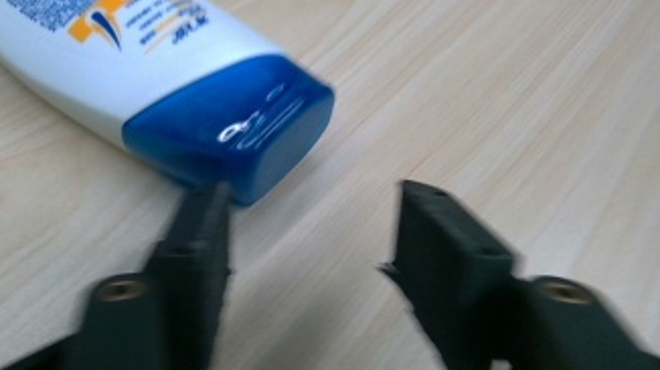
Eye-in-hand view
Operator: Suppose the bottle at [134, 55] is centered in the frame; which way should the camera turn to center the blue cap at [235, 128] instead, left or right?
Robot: right
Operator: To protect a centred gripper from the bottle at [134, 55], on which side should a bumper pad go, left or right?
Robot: left
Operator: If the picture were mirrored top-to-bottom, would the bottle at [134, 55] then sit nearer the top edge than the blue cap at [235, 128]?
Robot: no
